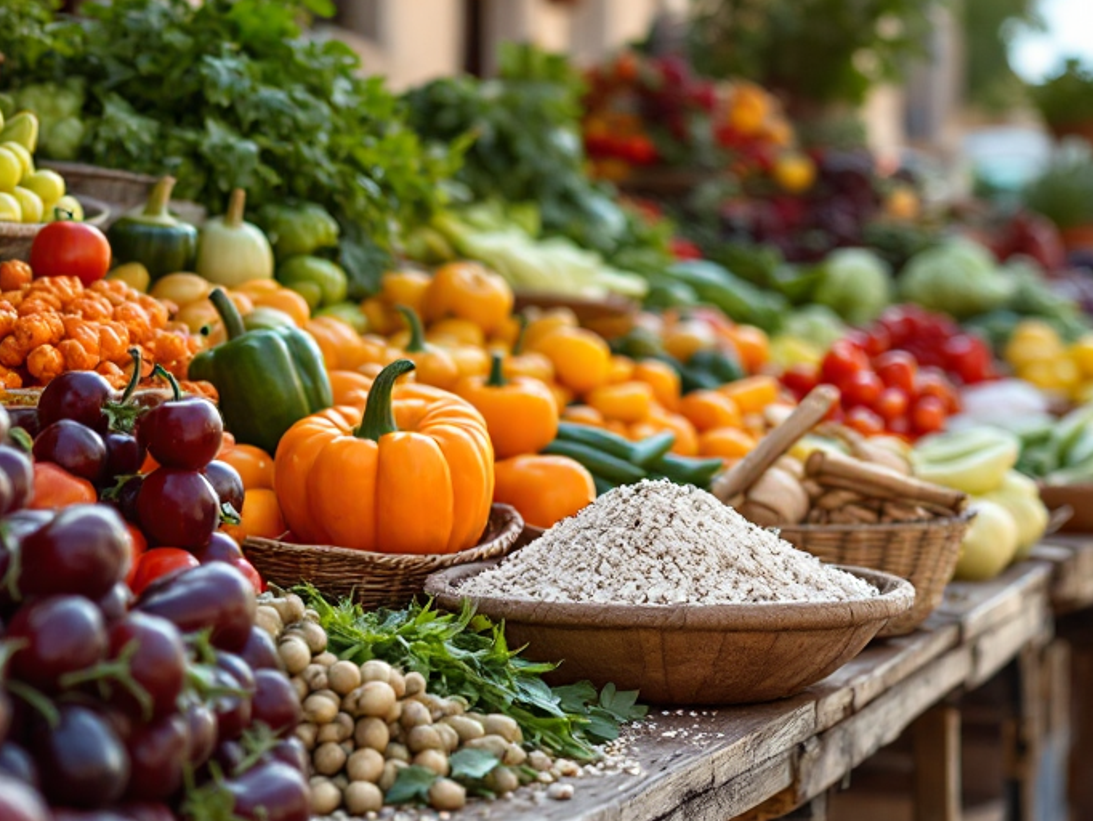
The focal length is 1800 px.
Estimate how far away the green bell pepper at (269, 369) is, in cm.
277.1
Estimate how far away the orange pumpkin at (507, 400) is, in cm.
312.3
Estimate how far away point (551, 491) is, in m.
2.979
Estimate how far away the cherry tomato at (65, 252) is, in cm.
283.8
